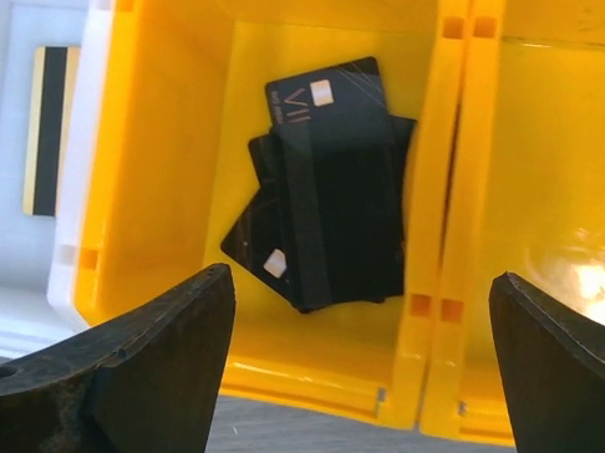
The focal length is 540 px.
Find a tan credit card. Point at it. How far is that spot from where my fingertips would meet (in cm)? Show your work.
Where the fingertips would meet: at (360, 284), depth ≈ 14.9 cm
Tan credit card: at (55, 72), depth ≈ 26.7 cm
Forward = object depth − fingertip depth = 26.7 − 14.9 = 11.8 cm
Right of the fingertips ≈ -15.5 cm
Down from the fingertips ≈ -9.2 cm
Total distance = √(forward² + right² + down²) = √(11.8² + (-15.5)² + (-9.2)²) = 21.5 cm
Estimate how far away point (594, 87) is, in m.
0.237
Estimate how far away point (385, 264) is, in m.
0.241
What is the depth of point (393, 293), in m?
0.241
